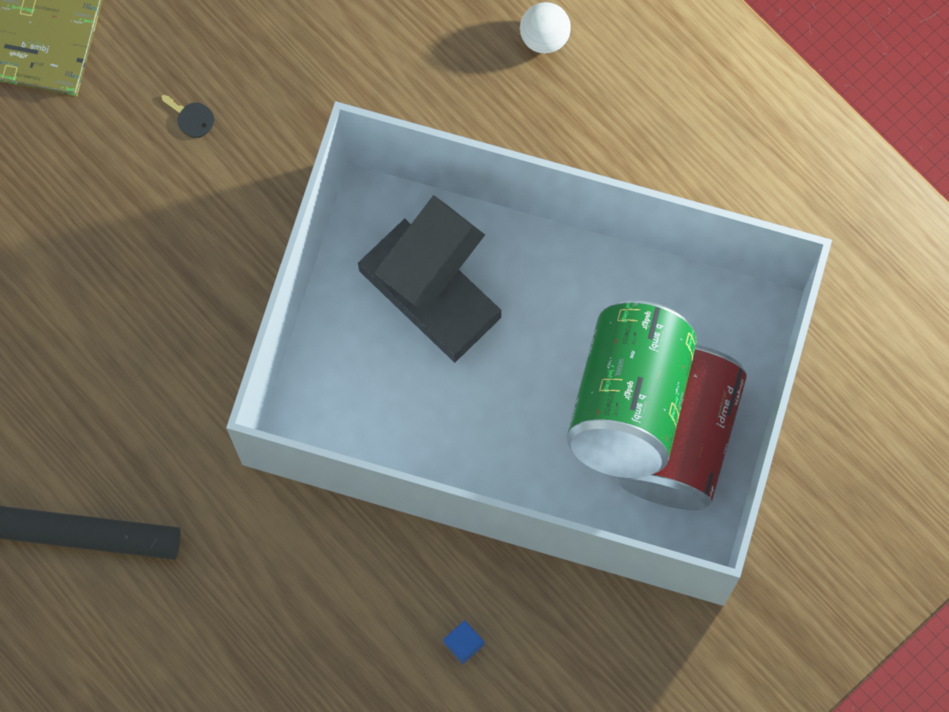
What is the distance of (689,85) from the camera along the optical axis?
6.370ft

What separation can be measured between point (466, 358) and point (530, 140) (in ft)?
0.612

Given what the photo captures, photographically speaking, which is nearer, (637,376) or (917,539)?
(637,376)

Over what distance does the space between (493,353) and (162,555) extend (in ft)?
0.970

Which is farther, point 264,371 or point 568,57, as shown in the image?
point 568,57

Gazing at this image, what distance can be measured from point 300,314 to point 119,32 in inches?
11.02

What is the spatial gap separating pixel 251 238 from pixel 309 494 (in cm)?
21.1

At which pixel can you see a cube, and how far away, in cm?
[463,642], 180.3 cm

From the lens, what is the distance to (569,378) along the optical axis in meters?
1.875

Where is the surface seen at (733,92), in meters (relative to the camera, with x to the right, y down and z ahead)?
(0.206, -0.209, 1.940)

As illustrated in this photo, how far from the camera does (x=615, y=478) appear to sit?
1854mm

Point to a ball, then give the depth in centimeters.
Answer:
(545,28), 191.4 centimeters

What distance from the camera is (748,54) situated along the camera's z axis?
194.8 centimetres

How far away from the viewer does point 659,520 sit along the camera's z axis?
1.846 metres

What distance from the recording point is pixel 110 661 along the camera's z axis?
5.978ft

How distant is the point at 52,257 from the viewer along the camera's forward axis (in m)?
1.906

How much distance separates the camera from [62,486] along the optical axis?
1.858 meters

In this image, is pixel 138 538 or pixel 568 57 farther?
pixel 568 57

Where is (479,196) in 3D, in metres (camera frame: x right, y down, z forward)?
(0.004, -0.124, 1.906)
